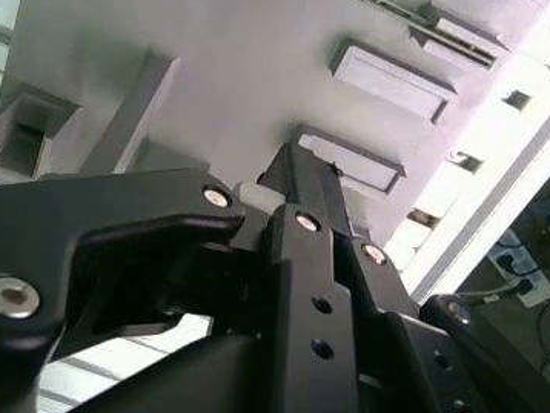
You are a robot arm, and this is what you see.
which nearer the surface at x=186, y=214 vs the surface at x=369, y=254: the surface at x=186, y=214
the surface at x=31, y=92 camera range: 11.7 in
depth to the surface at x=367, y=378: 4.0 in
depth at the surface at x=208, y=212: 4.4 in
the surface at x=447, y=71-the surface at x=212, y=263 closer to camera: the surface at x=212, y=263
point-to-point distance the surface at x=212, y=263–the surface at x=369, y=254: 1.6 in
point-to-point distance the surface at x=447, y=71–the surface at x=31, y=92: 7.9 in
